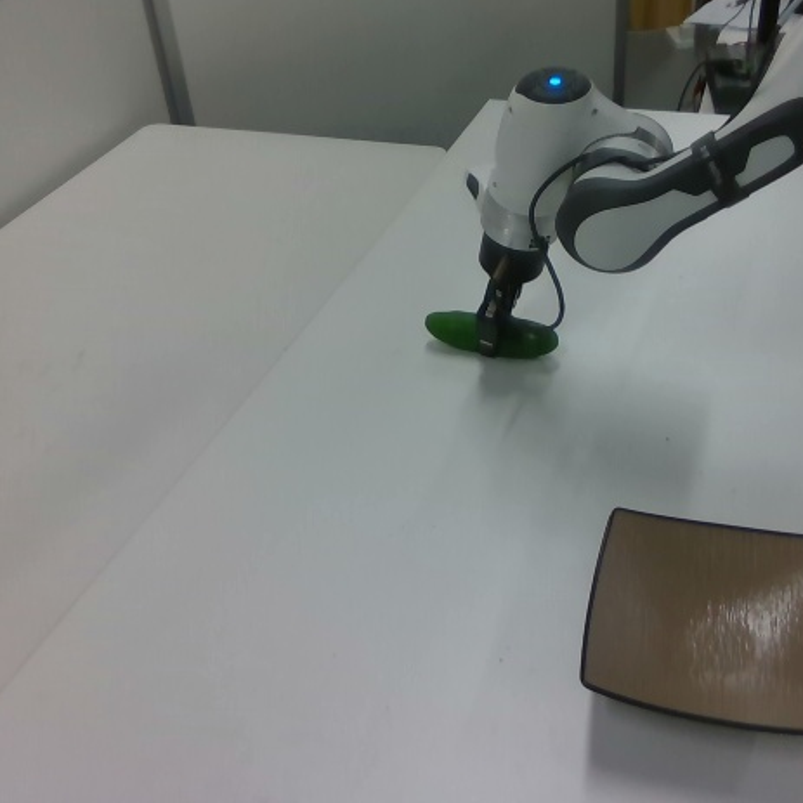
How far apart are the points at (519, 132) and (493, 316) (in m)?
0.222
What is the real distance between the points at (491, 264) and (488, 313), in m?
0.054
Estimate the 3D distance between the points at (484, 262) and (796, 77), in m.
0.390
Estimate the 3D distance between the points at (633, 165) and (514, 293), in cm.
24.7
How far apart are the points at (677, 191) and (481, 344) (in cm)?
36.5
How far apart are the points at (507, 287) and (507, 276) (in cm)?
1.5
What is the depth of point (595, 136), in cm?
103.2
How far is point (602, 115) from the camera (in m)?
1.018
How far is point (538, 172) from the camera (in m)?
1.045
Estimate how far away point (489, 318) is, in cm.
117.1
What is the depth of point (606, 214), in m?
0.968
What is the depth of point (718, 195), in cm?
94.4
